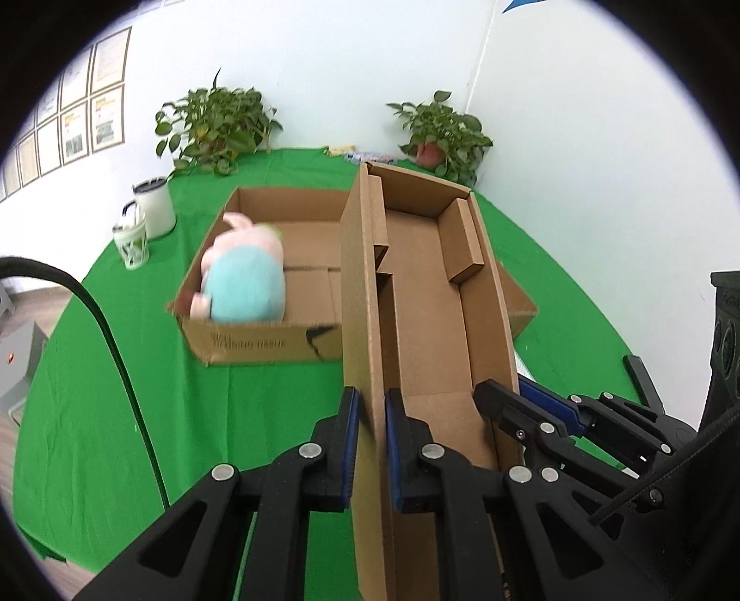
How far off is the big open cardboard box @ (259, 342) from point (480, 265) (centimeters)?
22.4 centimeters

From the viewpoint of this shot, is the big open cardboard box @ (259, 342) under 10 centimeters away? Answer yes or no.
no

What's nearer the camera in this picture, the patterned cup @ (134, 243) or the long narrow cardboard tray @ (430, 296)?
the long narrow cardboard tray

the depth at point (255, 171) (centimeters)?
78.1 centimeters

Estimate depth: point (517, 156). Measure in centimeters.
85.2 centimeters

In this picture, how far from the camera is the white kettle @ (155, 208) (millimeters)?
402 millimeters

